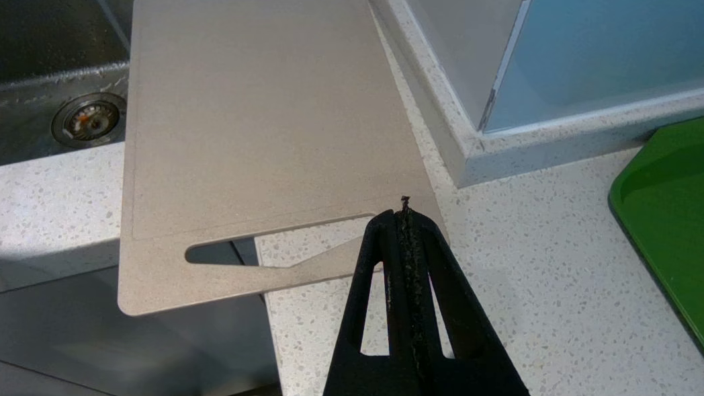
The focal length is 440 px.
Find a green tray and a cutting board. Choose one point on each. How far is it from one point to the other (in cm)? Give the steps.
Green tray: pixel (698, 189), depth ≈ 35.4 cm
Cutting board: pixel (272, 146), depth ≈ 36.8 cm
Gap across the image ≈ 35.5 cm
Depth gap = 36.8 − 35.4 = 1.4 cm
Distance = √(gap across the image² + depth gap²) = √(35.5² + 1.4²) = 35.5 cm
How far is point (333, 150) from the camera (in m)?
0.36
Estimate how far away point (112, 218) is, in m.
0.34
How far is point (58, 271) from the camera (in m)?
0.35
